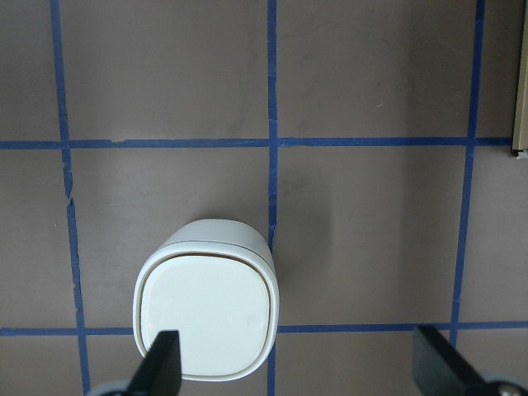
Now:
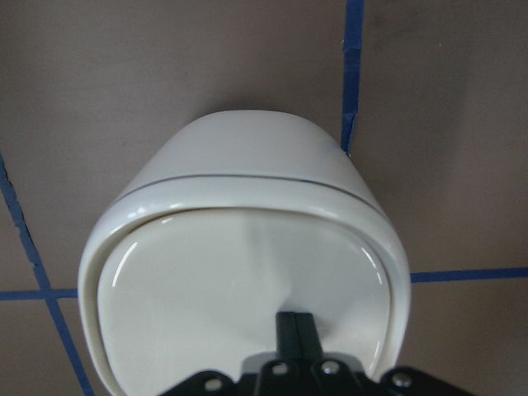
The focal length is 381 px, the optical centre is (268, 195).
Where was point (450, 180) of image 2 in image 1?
[329, 265]
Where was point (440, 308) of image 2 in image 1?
[335, 351]
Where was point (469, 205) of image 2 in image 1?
[342, 280]
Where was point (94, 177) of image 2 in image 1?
[128, 254]
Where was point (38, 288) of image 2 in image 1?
[75, 327]
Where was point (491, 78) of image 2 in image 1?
[343, 211]
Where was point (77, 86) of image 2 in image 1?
[129, 204]
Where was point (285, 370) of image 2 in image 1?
on the gripper
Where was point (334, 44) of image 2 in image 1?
[263, 191]
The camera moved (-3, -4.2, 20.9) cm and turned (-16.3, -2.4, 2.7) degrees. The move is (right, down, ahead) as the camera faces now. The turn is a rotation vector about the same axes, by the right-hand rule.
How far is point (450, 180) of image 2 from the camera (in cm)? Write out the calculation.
Same point in image 1: (329, 265)
Lens distortion: small
Corrected for the turn = (329, 265) rotated by (16.3, 2.4, -2.7) degrees = (346, 153)
Parallax in x = 346 - 450 = -104 px
Pixels from centre = 346 - 268 = 78 px
Depth = (focal length × move right - pixels from centre × move ahead) / parallax = (381 × (-3) - 78 × 20.9) / (-104) = (-1143 - 1630.2) / (-104) = -2773.2 / (-104) = 26.7 cm
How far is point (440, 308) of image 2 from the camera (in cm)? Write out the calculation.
Same point in image 1: (335, 351)
Lens distortion: small
Corrected for the turn = (335, 351) rotated by (16.3, 2.4, -2.7) degrees = (351, 232)
Parallax in x = 351 - 440 = -89 px
Pixels from centre = 351 - 268 = 83 px
Depth = (focal length × move right - pixels from centre × move ahead) / parallax = (381 × (-3) - 83 × 20.9) / (-89) = (-1143 - 1734.7) / (-89) = -2877.7 / (-89) = 32.3 cm
